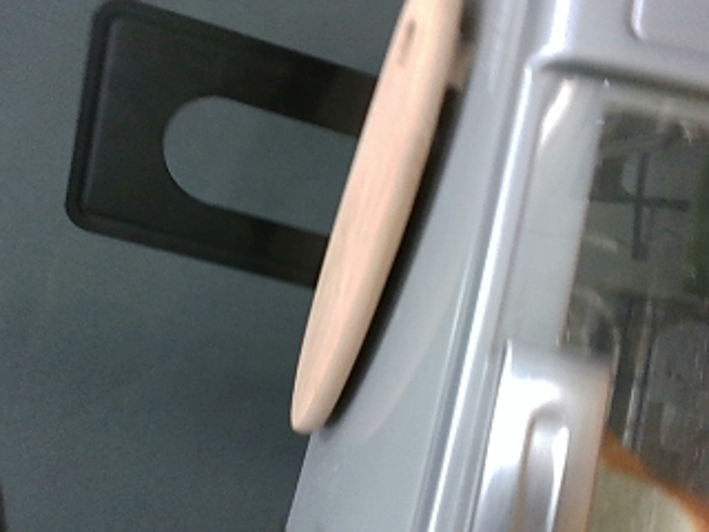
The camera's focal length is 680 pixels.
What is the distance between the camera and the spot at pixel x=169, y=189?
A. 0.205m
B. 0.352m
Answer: B. 0.352m
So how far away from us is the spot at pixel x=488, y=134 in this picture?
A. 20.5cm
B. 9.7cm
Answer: A. 20.5cm
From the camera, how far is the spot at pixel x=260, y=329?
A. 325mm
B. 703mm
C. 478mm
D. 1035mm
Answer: C. 478mm
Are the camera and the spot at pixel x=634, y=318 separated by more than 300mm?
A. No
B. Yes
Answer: A. No
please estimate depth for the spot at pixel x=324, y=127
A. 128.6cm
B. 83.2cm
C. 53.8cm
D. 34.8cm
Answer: D. 34.8cm
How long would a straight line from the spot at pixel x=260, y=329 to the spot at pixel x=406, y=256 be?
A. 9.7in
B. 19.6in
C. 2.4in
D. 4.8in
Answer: A. 9.7in
